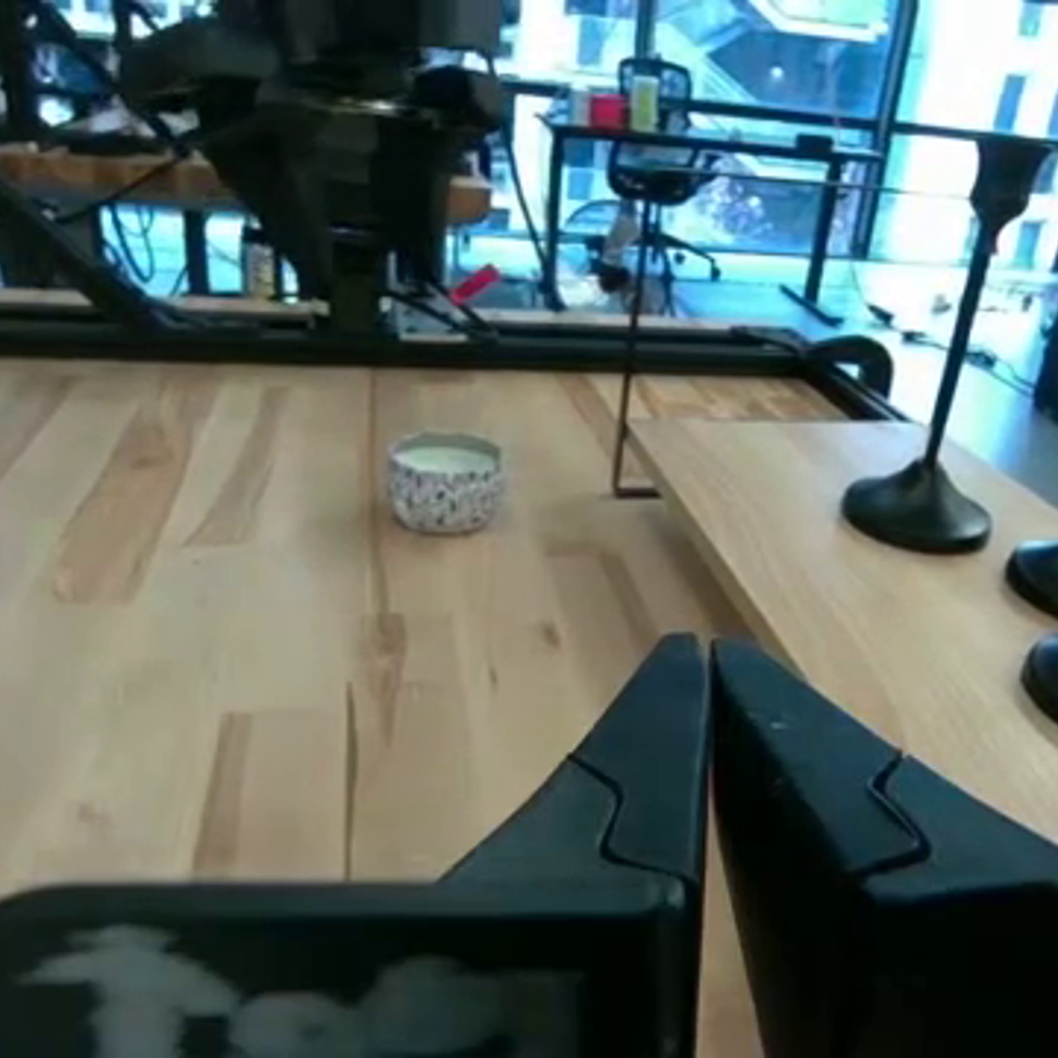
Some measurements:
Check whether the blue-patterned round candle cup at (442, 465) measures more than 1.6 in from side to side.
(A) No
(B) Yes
B

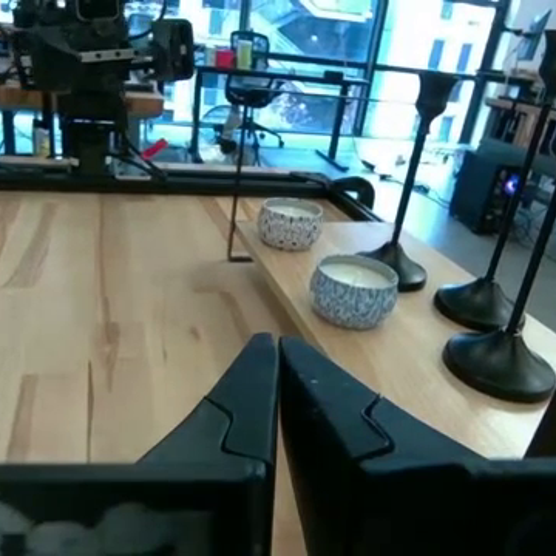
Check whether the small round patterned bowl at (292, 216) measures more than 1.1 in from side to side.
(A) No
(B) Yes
B

